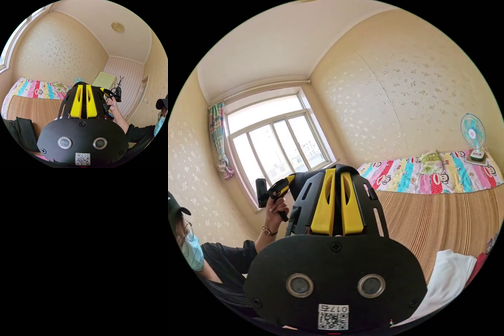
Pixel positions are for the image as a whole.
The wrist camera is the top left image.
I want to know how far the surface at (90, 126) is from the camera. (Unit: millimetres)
44
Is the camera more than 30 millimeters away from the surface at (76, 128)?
yes
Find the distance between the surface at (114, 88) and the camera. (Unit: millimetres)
2189
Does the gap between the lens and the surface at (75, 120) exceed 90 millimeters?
no
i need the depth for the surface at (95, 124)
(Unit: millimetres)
46
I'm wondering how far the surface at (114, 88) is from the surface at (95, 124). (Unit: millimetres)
2587
